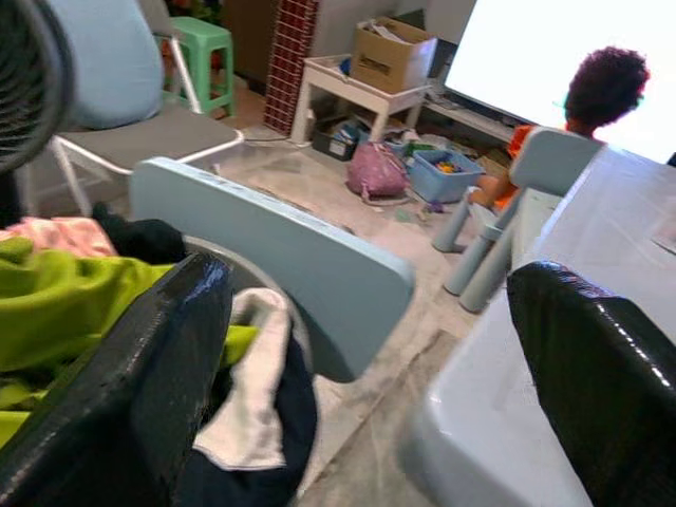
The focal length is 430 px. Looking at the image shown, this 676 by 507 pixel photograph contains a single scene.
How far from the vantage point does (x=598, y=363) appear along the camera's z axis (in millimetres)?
71

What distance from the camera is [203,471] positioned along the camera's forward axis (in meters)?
0.292

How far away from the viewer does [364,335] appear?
504mm

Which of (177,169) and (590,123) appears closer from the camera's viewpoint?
(177,169)

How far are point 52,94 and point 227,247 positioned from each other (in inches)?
10.39

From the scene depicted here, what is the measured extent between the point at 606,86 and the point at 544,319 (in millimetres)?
1246

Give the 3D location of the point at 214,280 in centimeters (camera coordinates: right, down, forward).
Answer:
(-2.6, 0.7, 9.2)

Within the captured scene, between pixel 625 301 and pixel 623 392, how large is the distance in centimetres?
1.8

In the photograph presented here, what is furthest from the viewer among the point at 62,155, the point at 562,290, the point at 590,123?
the point at 590,123

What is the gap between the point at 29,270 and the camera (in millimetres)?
309

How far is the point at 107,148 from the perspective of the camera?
3.255 ft

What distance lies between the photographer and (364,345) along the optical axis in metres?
0.508

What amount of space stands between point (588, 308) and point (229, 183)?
0.495m

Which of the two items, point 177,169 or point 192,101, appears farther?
point 192,101

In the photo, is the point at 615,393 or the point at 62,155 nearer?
the point at 615,393

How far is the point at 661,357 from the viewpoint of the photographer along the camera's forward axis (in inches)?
2.51

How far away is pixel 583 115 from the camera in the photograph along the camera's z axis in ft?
3.743

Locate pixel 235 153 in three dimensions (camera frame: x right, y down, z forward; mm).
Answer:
(-274, -257, 1160)

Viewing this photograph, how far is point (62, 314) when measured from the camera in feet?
1.049

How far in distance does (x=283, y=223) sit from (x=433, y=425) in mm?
341

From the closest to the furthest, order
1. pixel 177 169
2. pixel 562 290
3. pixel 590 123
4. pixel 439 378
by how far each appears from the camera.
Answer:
pixel 562 290 < pixel 439 378 < pixel 177 169 < pixel 590 123

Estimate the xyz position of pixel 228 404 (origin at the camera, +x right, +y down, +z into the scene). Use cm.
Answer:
(-9.1, 13.2, 36.4)

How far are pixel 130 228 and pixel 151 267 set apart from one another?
0.250 ft
